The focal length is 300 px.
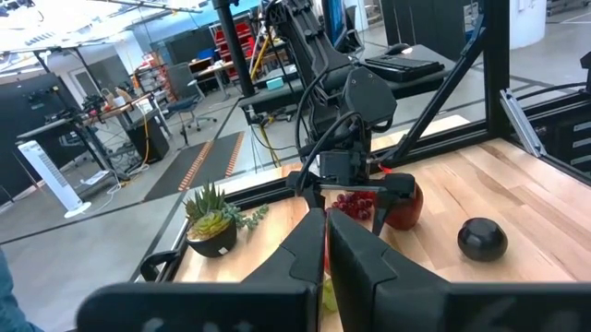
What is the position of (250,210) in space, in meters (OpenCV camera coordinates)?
(-0.109, 0.097, 0.691)

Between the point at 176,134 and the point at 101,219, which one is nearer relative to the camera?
the point at 101,219

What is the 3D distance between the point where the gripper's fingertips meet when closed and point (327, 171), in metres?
0.30

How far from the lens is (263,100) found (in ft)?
3.64

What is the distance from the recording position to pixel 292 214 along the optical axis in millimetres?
630

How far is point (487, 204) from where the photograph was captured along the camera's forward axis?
48.5 centimetres

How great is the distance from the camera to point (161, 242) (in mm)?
2251

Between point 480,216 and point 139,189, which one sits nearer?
point 480,216

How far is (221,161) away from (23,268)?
1.92m

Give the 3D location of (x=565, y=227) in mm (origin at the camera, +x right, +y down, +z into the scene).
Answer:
(364, 80, 403)

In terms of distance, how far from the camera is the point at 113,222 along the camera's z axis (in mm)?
2798

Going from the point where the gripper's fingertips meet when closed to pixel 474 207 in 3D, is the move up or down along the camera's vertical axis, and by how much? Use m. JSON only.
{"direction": "down", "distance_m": 0.045}

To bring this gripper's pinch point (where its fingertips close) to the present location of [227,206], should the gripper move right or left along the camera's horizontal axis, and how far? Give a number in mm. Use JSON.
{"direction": "left", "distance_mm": 155}

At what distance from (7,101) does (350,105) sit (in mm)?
4444

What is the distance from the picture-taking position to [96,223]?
2.89 m

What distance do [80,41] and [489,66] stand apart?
5365 millimetres

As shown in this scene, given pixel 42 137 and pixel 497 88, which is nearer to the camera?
pixel 497 88

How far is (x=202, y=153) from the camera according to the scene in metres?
3.76

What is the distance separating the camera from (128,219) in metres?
2.74

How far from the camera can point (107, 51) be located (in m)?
4.44

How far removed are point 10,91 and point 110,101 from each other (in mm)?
982

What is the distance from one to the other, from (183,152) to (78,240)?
167.8 centimetres

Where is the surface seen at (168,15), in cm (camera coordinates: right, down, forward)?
(-205.1, -243.5, 468.9)

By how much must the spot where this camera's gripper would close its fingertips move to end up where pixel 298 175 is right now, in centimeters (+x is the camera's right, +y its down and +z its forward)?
(-0.9, -0.9, 33.2)

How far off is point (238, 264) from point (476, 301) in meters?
0.55

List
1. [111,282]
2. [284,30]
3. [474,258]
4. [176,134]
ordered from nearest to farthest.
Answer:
[474,258] < [284,30] < [111,282] < [176,134]

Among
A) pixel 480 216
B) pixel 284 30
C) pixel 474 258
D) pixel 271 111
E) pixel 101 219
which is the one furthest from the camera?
pixel 101 219
